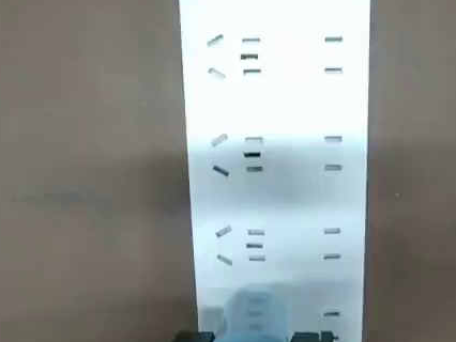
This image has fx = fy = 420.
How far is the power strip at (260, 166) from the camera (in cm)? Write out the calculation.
Physical size ≈ 7.8 cm
Opposite edges: (188, 166), (366, 166)
Size in pixels = 366 - 188 = 178 px
Depth = focal length × physical size / size in pixels = 420 × 7.8 / 178 = 18.4 cm
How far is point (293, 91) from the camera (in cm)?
17.5
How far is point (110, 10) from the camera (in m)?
0.186
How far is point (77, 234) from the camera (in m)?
0.209
